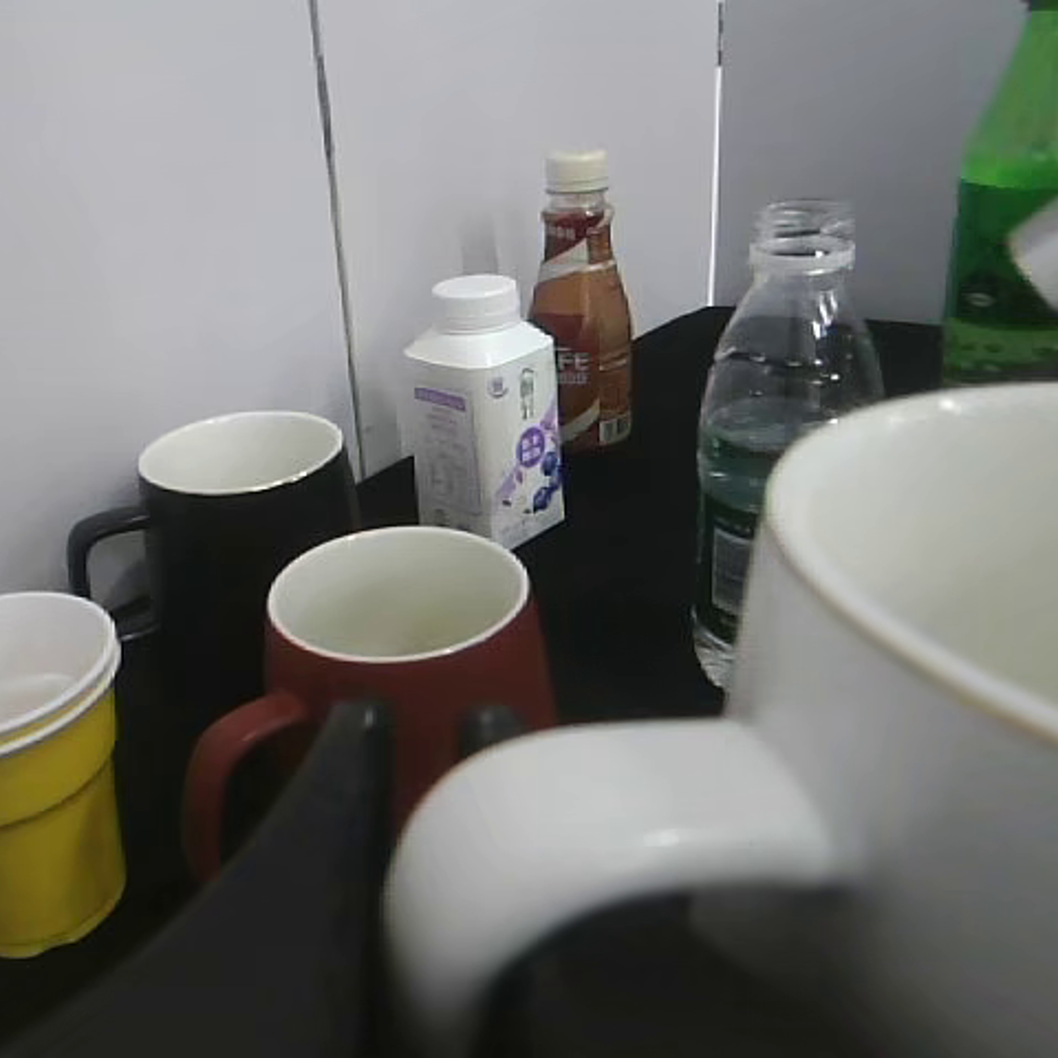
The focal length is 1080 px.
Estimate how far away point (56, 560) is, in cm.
47.8
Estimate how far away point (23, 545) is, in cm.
46.5
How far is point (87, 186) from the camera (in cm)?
45.0
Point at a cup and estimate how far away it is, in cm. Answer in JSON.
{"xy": [413, 618], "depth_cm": 35.8}
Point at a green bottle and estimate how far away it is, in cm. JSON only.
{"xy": [1037, 148], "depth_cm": 44.8}
